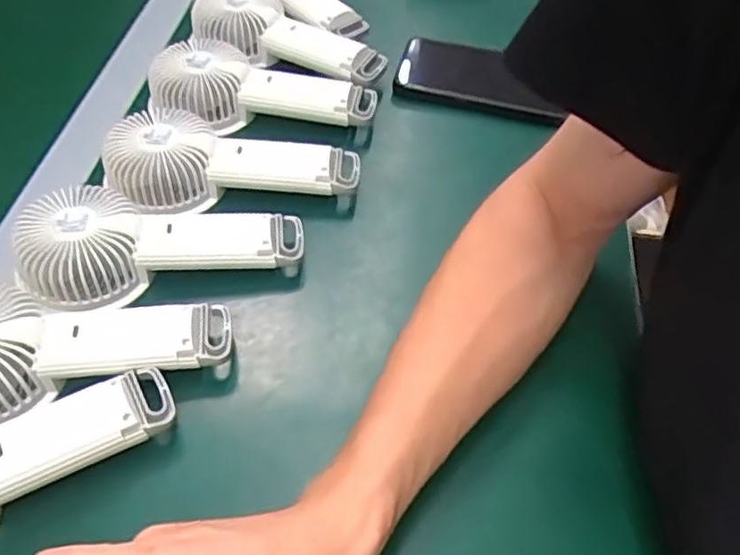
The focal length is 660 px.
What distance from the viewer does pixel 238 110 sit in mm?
511

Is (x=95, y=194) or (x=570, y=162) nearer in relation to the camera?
(x=570, y=162)

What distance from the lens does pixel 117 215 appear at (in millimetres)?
402

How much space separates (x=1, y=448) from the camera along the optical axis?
316 mm

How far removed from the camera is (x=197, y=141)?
452 millimetres

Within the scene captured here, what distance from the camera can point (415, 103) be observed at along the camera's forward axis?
55.6cm

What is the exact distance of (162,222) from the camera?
1.342 ft

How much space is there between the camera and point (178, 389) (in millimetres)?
373

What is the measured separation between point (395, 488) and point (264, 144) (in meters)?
0.268

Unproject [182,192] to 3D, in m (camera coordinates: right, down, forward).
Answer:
(-0.131, -0.060, 0.455)

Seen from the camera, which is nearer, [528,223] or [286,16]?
[528,223]

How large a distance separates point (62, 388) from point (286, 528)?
17.5cm

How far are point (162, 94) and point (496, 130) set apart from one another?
0.874 feet

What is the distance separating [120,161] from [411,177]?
213 mm

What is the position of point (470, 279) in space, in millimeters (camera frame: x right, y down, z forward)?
(55, 1, 365)

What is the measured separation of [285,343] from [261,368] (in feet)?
0.069

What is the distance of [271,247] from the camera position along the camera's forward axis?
0.414m

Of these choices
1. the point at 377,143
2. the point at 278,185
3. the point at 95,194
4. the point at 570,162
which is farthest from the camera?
the point at 377,143

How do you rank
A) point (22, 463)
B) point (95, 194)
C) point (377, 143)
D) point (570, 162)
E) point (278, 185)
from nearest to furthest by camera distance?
point (22, 463), point (570, 162), point (95, 194), point (278, 185), point (377, 143)

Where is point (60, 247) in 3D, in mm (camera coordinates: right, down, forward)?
(-183, -18, 382)

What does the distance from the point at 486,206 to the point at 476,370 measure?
0.348 ft

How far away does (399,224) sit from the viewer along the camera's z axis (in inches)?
18.85
